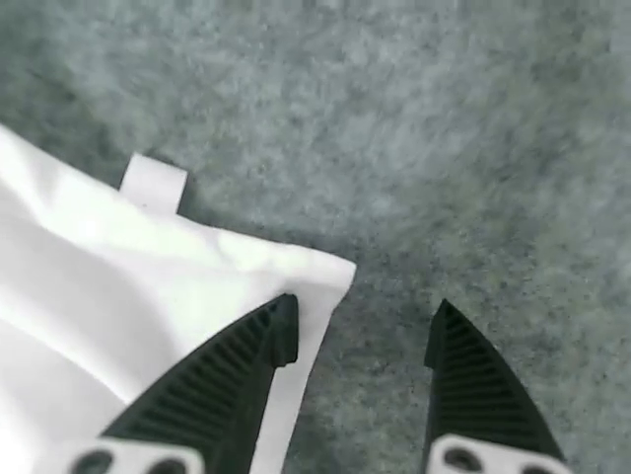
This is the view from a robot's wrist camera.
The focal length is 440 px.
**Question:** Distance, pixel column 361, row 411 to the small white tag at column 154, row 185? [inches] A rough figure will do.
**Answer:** Roughly 3 in.

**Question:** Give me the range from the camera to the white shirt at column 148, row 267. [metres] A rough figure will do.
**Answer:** Roughly 0.11 m.

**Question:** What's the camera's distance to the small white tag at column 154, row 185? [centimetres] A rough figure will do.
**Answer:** Roughly 11 cm.

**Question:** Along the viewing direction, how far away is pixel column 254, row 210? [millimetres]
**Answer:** Roughly 117 mm.

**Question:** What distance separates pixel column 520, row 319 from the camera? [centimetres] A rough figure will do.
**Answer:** Roughly 13 cm.

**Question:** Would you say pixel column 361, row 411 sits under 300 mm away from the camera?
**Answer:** Yes.

